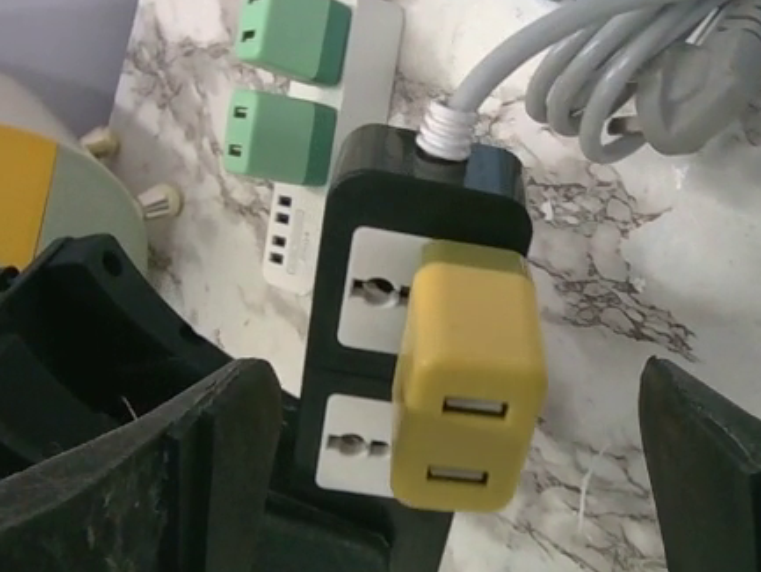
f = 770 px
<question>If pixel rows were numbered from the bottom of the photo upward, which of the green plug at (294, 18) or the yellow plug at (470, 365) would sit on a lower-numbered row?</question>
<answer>the yellow plug</answer>
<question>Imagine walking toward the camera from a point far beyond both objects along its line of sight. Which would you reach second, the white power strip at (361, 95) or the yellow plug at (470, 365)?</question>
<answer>the yellow plug</answer>
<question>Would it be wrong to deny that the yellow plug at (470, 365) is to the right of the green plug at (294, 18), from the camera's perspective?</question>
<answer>yes</answer>
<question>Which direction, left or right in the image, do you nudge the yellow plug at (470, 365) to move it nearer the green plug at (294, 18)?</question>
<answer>left</answer>
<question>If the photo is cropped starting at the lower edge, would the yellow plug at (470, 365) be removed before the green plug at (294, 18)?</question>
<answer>yes</answer>
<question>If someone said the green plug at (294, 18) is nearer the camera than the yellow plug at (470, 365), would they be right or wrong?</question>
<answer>wrong</answer>
